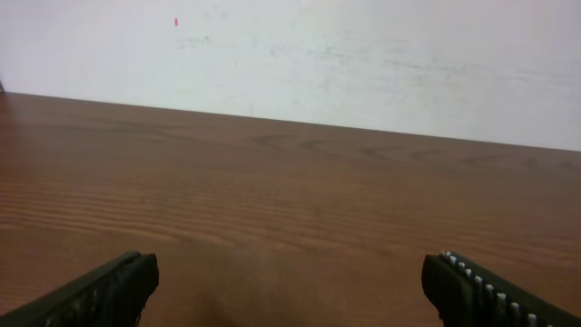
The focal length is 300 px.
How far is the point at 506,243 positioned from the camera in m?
0.372

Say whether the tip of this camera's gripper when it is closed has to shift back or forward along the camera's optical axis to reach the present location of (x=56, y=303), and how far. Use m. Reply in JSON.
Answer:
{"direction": "back", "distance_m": 0.034}

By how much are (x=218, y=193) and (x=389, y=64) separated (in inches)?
15.97

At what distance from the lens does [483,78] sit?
0.581 metres

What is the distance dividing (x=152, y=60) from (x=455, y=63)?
1.903 feet

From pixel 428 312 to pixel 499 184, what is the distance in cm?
33.2

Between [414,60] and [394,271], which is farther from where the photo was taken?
[414,60]

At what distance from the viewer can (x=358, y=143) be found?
0.567m

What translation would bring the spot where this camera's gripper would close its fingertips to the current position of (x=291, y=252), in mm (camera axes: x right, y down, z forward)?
(0, 62, 223)

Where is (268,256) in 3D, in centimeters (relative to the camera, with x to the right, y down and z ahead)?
(-2.6, 9.7, 31.1)

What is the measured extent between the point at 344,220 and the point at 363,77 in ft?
1.057

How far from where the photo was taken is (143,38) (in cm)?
53.7

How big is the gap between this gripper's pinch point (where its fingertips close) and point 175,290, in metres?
0.215

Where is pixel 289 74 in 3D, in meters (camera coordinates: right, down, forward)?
(-0.007, -0.173, 0.570)

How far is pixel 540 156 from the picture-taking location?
617 millimetres

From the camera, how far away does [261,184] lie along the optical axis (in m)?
0.417

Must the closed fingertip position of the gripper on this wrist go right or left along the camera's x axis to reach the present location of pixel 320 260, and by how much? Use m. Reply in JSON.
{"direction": "right", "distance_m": 0.031}

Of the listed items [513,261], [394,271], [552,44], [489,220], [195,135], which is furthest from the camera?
[552,44]

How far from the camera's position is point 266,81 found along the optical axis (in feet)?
1.891

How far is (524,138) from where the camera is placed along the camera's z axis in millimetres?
647

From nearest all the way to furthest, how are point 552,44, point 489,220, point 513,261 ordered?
point 513,261 → point 489,220 → point 552,44

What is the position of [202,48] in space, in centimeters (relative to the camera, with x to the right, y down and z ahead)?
(-16.7, -21.4, 54.7)

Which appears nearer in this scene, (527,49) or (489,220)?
(489,220)

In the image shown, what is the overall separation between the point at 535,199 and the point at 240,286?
0.485 metres

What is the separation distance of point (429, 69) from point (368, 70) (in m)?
0.120

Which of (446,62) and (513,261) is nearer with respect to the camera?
(513,261)

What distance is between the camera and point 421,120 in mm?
621
